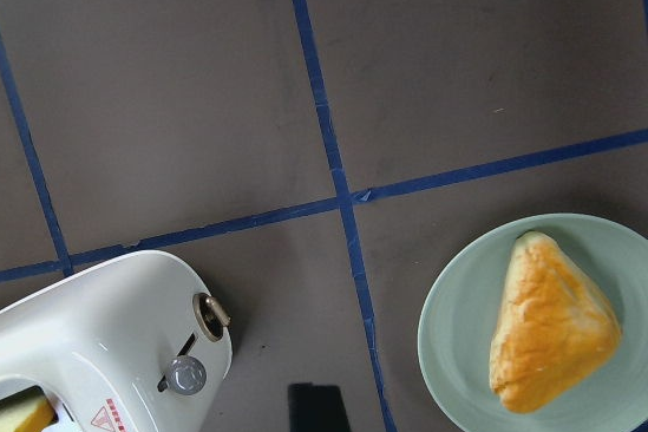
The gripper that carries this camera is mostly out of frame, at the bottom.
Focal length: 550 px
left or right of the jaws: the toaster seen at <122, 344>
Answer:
left
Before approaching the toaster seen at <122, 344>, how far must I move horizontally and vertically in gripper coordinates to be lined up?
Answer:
Go 10.1 centimeters to the left and 2.9 centimeters down.
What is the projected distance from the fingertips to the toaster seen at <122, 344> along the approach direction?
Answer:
15.9 centimeters or so.
